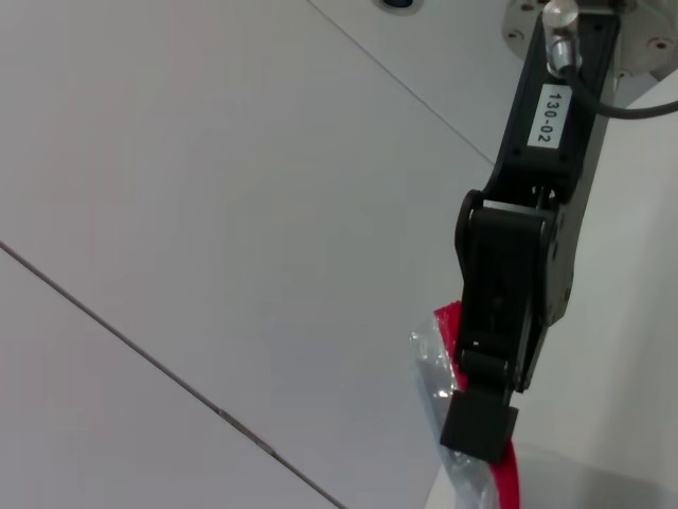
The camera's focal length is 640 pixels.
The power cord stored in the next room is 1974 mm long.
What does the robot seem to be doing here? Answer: Gripping or handling a clear plastic item
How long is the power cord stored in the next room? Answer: 1974 mm
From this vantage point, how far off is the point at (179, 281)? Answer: 44.1 cm
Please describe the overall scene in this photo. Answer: A black gripper with a label reading 130-02 reaches down from the upper right, with a cable attached near its top. At its tip is shiny clear plastic with a red strip. The surroundings are pale, plain surfaces crossed by dark diagonal seams.
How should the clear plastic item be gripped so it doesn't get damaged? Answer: Gently, by its firmer red edge
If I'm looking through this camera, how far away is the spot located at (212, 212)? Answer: 46.9 cm
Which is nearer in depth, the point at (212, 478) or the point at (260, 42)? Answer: the point at (212, 478)
